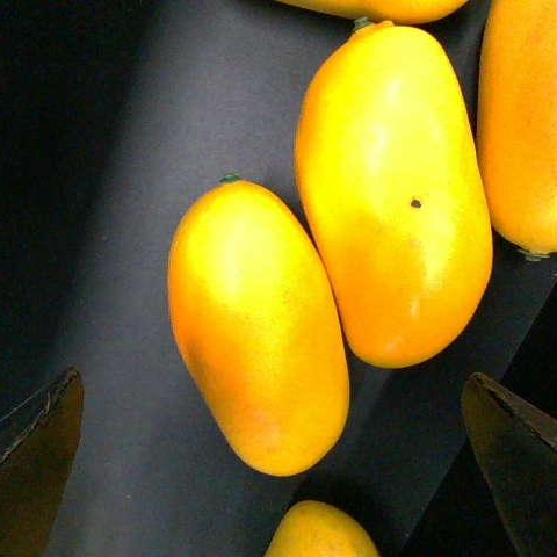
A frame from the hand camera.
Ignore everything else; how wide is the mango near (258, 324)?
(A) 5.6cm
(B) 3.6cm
A
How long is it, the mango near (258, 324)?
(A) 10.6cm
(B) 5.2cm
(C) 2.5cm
A
